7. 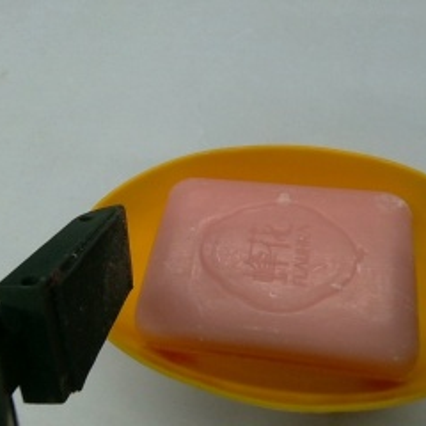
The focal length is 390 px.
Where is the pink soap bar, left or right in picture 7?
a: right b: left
a: right
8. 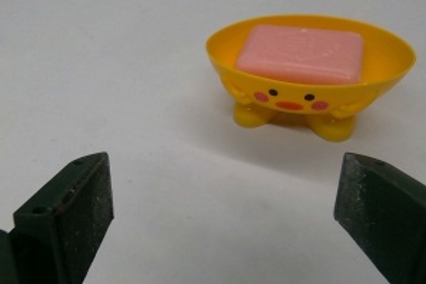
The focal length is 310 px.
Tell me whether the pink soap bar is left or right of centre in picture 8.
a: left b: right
b: right
